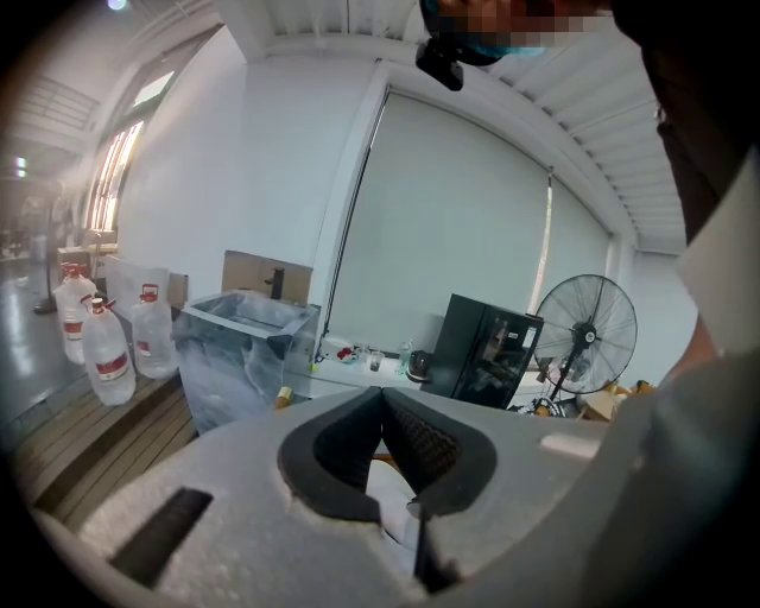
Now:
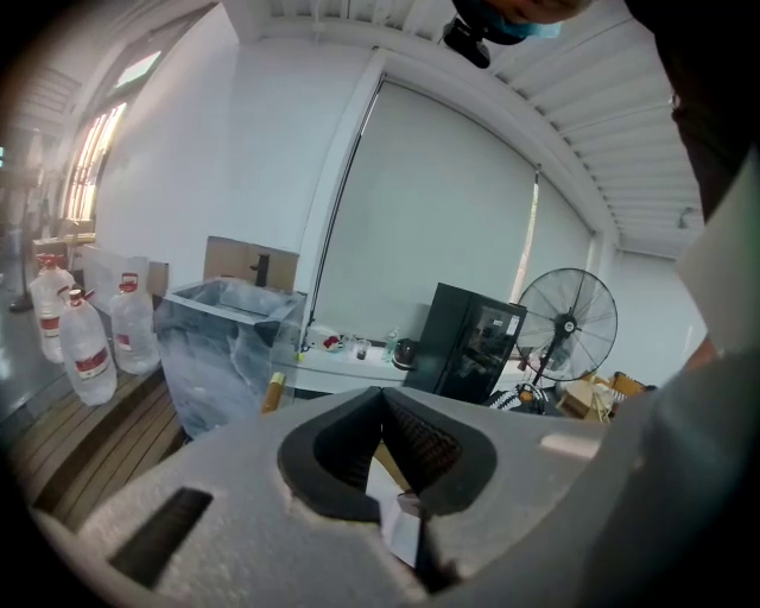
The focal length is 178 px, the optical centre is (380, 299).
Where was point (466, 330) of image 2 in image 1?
[480, 342]
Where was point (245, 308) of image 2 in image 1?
[261, 319]
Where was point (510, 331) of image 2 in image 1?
[526, 344]
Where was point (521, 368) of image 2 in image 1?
[540, 380]
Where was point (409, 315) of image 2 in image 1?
[423, 326]
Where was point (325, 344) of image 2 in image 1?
[339, 356]
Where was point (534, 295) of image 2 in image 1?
[553, 303]
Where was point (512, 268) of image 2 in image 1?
[529, 276]
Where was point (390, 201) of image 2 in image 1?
[401, 212]
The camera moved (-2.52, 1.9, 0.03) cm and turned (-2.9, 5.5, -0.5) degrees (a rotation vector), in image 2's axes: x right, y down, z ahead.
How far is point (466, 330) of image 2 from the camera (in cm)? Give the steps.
Same point in image 1: (480, 342)
Lens distortion: too large to triangulate
Depth: about 79.4 cm
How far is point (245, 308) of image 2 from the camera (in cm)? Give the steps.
Same point in image 1: (261, 319)
Lens distortion: too large to triangulate
Depth: about 81.2 cm
